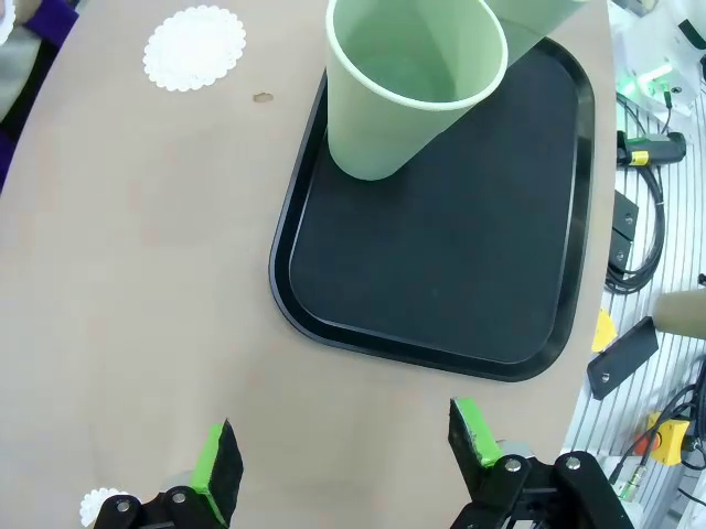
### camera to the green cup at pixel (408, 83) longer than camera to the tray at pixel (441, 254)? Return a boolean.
false

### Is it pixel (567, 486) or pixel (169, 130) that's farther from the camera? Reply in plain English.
Between pixel (567, 486) and pixel (169, 130), the object deeper in the scene is pixel (169, 130).

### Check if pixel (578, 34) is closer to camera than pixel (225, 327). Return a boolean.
false

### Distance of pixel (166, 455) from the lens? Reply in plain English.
Along the camera's viewing axis, pixel (166, 455) is 11.1 inches out.

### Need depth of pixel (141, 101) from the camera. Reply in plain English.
Pixel (141, 101) appears at a camera distance of 11.3 inches.

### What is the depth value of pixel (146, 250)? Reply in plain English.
Pixel (146, 250) sits 11.2 inches from the camera.

